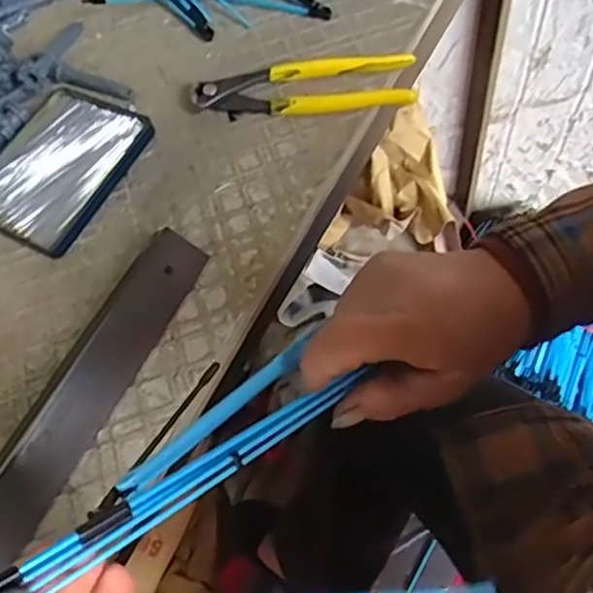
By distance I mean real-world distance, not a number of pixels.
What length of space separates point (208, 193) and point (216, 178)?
0.014m

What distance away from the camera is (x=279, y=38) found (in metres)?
0.536

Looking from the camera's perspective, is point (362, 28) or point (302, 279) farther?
point (302, 279)

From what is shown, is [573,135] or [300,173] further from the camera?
[573,135]

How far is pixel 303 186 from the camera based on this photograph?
1.521 ft

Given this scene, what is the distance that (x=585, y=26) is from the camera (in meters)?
0.788

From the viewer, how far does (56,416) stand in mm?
388

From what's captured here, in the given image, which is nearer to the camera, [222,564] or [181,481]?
[181,481]

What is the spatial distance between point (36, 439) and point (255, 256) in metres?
0.175

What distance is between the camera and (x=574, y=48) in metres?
0.814

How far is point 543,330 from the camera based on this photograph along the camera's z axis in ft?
1.102

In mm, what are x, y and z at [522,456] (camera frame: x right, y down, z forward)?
(180, 127, 526)

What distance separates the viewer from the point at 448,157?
109.5 cm

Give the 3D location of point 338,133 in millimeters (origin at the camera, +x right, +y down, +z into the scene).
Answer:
(30, -119, 481)

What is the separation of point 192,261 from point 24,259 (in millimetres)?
126

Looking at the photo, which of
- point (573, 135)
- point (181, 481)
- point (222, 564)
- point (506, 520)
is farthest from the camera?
point (222, 564)

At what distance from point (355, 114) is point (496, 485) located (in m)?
0.311

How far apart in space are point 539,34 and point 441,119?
229 millimetres

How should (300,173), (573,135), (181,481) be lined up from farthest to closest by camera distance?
(573,135) > (300,173) > (181,481)

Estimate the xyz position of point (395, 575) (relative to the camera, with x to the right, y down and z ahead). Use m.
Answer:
(0.150, 0.422, 1.006)

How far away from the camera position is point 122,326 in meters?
0.415

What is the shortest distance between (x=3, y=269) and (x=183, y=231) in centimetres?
12.9

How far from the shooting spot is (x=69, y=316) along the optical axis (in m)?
0.439
